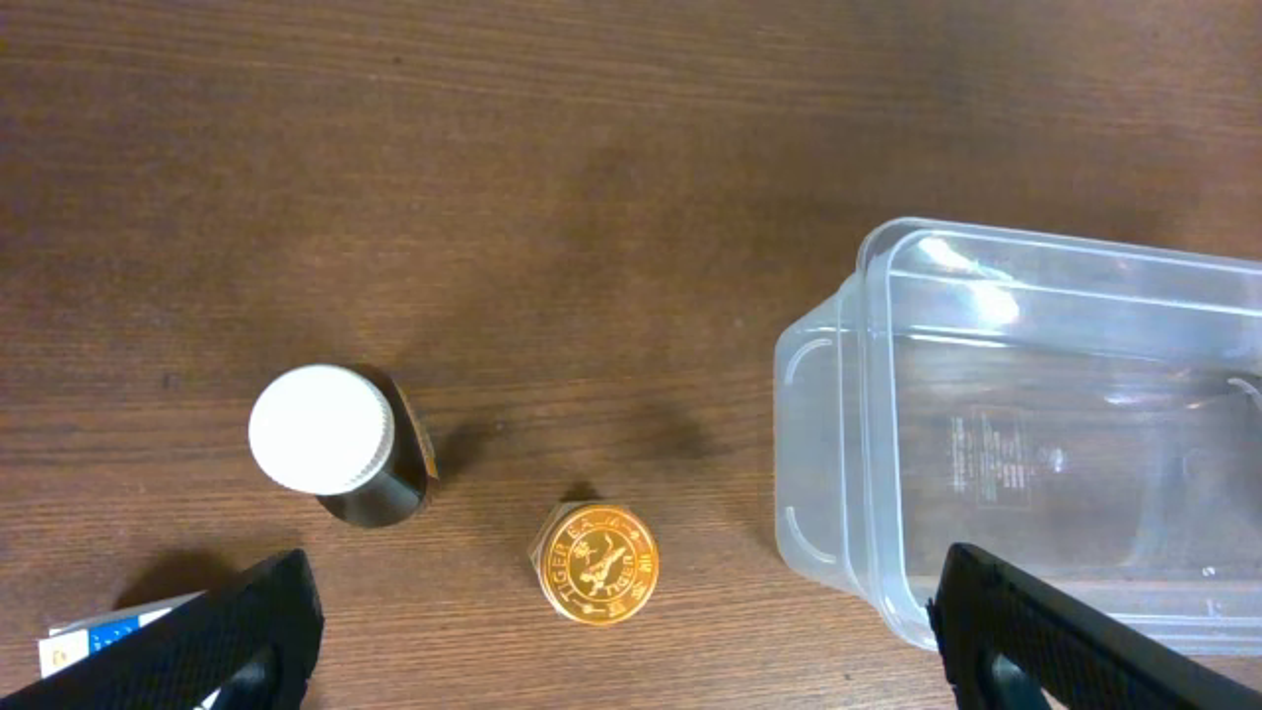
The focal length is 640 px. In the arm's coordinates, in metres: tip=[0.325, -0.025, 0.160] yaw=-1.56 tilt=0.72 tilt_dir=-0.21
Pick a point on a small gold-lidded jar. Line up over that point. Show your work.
Small gold-lidded jar: pixel (594, 551)
Spot straight below the gripper: (560, 546)
Error right in the picture ≈ 0.011 m
Error up in the picture ≈ -0.001 m
Picture right, in the arm's axes = (cos(yaw), sin(yaw)) = (cos(-1.56), sin(-1.56)) = (0.011, -1.000)
Picture up, in the arm's axes = (-sin(yaw), cos(yaw)) = (1.000, 0.011)
Move = error right * picture right + error up * picture up = 0.011 * (0.011, -1.000) + (-0.001) * (1.000, 0.011) = (-0.001, -0.011) m
Goal = tip + move = (0.325, -0.025) + (-0.001, -0.011) = (0.324, -0.036) m
Length of the move = sqrt((-0.001)^2 + (-0.011)^2) = 0.011 m
Lined up before moving (within 0.02 m)? 0.011 < 0.02, so yes
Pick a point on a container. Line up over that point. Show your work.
Container: pixel (1018, 375)
Spot straight below the gripper: (560, 546)
Error right in the picture ≈ 0.231 m
Error up in the picture ≈ 0.080 m
Picture right, in the arm's axes = (cos(yaw), sin(yaw)) = (cos(-1.56), sin(-1.56)) = (0.011, -1.000)
Picture up, in the arm's axes = (-sin(yaw), cos(yaw)) = (1.000, 0.011)
Move = error right * picture right + error up * picture up = 0.231 * (0.011, -1.000) + 0.080 * (1.000, 0.011) = (0.083, -0.230) m
Goal = tip + move = (0.325, -0.025) + (0.083, -0.230) = (0.408, -0.255) m
Length of the move = sqrt(0.083^2 + (-0.230)^2) = 0.245 m
Lined up before moving (within 0.02 m)? 0.245 >= 0.02, so no
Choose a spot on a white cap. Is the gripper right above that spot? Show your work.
White cap: pixel (322, 421)
Spot straight below the gripper: (560, 546)
Error right in the picture ≈ -0.061 m
Error up in the picture ≈ 0.031 m
Picture right, in the arm's axes = (cos(yaw), sin(yaw)) = (cos(-1.56), sin(-1.56)) = (0.011, -1.000)
Picture up, in the arm's axes = (-sin(yaw), cos(yaw)) = (1.000, 0.011)
Move = error right * picture right + error up * picture up = -0.061 * (0.011, -1.000) + 0.031 * (1.000, 0.011) = (0.030, 0.061) m
Goal = tip + move = (0.325, -0.025) + (0.030, 0.061) = (0.355, 0.036) m
Length of the move = sqrt(0.030^2 + 0.061^2) = 0.068 m
Lined up (within 0.02 m)? 0.068 >= 0.02, so no
